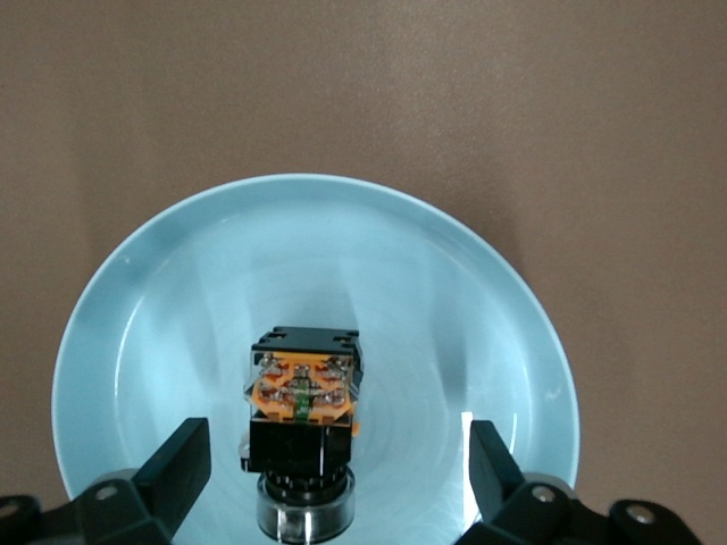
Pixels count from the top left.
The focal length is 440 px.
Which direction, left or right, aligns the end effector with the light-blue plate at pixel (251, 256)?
left
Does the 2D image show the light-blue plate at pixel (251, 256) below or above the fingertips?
above
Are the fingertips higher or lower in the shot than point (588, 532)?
higher
